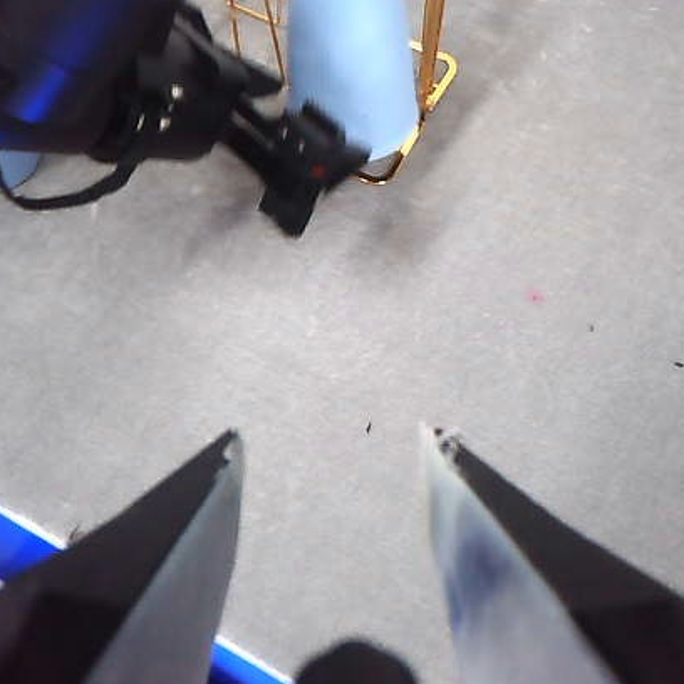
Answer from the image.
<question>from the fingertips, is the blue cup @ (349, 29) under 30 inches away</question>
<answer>yep</answer>
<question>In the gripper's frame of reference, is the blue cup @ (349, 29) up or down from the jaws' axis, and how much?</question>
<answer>up 2.5 inches</answer>
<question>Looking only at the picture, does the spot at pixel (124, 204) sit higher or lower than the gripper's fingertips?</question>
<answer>higher</answer>
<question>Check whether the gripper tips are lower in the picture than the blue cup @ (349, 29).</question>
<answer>yep</answer>
